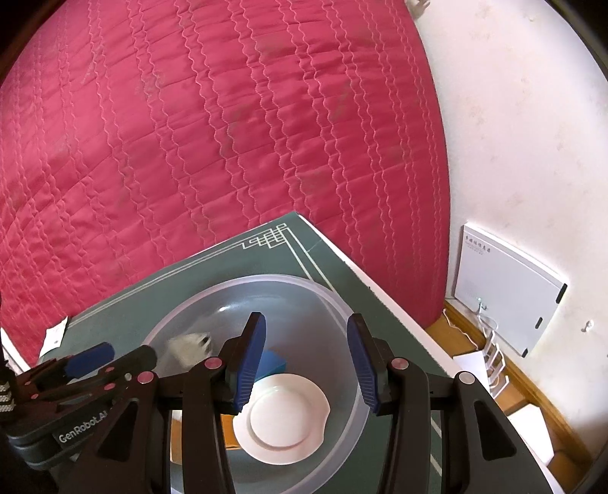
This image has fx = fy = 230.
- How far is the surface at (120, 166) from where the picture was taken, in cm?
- 31.2 cm
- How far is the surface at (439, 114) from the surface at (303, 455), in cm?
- 74.3 cm
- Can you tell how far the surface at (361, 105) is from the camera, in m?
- 0.414 m
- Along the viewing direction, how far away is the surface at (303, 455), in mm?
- 99 mm
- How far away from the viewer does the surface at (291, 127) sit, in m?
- 0.398 m
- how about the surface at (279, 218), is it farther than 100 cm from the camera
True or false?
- False
